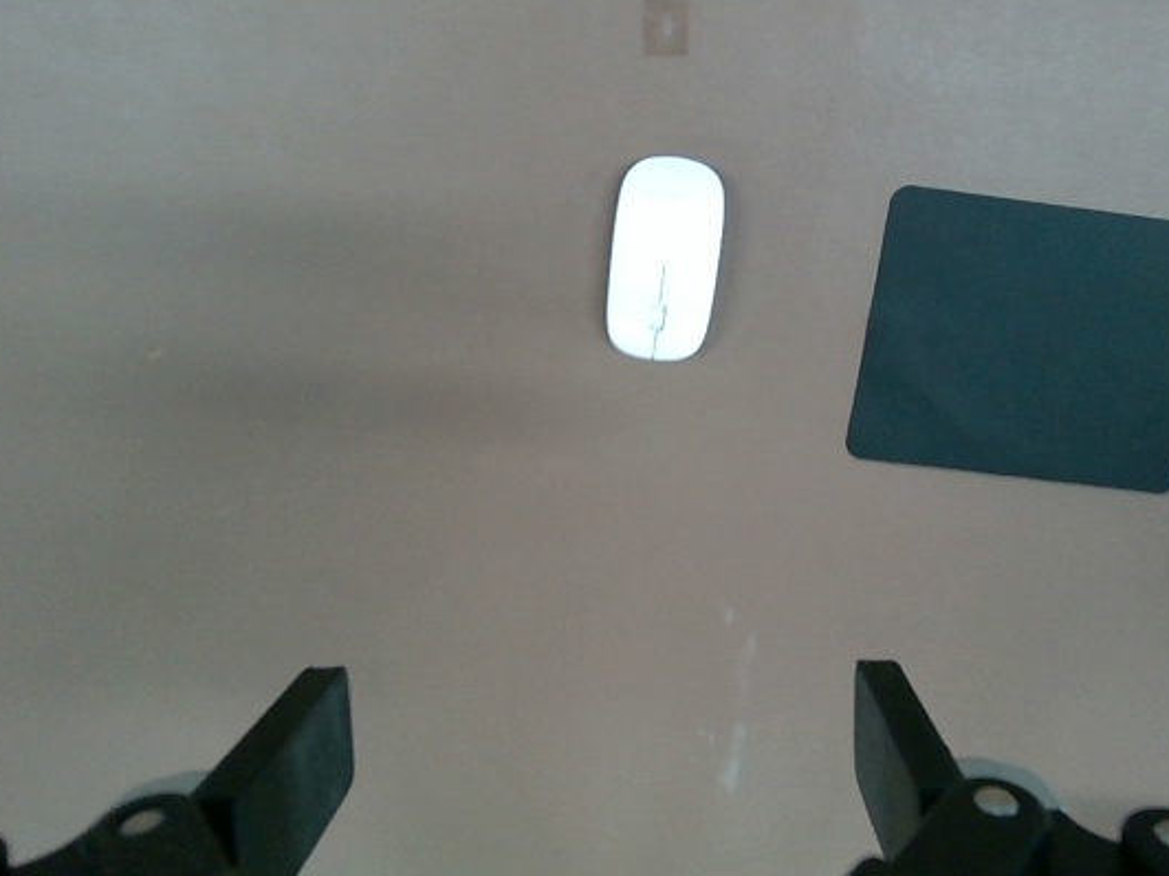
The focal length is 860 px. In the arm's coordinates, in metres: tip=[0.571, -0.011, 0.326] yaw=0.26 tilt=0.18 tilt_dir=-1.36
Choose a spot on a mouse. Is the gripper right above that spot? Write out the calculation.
Mouse: pixel (665, 249)
Spot straight below the gripper: (645, 317)
Offset right in the picture ≈ 0.011 m
Offset up in the picture ≈ 0.037 m
Picture right, in the arm's axes = (cos(yaw), sin(yaw)) = (cos(0.26), sin(0.26)) = (0.966, 0.257)
Picture up, in the arm's axes = (-sin(yaw), cos(yaw)) = (-0.257, 0.966)
Move = offset right × picture right + offset up × picture up = 0.011 × (0.966, 0.257) + 0.037 × (-0.257, 0.966) = (0.001, 0.039) m
Goal = tip + move = (0.571, -0.011) + (0.001, 0.039) = (0.572, 0.028) m
Length of the move = √(0.001² + 0.039²) = 0.039 m
Lined up (within 0.02 m)? 0.039 ≥ 0.02, so no
